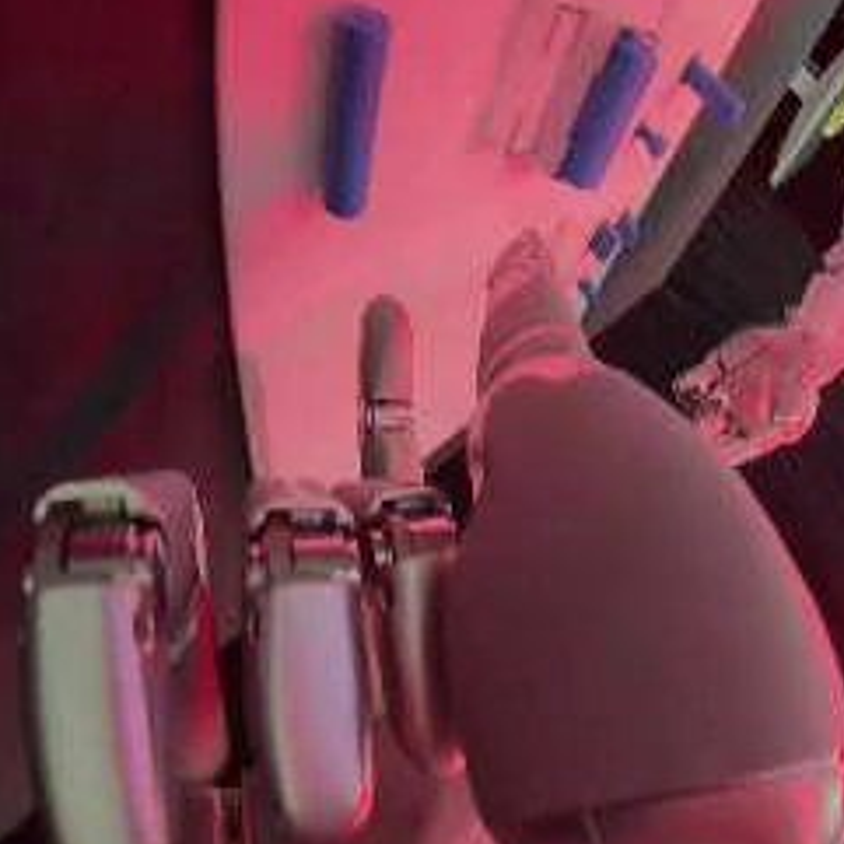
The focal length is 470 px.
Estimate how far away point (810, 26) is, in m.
0.430
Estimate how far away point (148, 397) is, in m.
0.139
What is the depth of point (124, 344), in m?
0.119
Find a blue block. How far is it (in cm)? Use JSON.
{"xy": [355, 33], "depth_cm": 9.8}
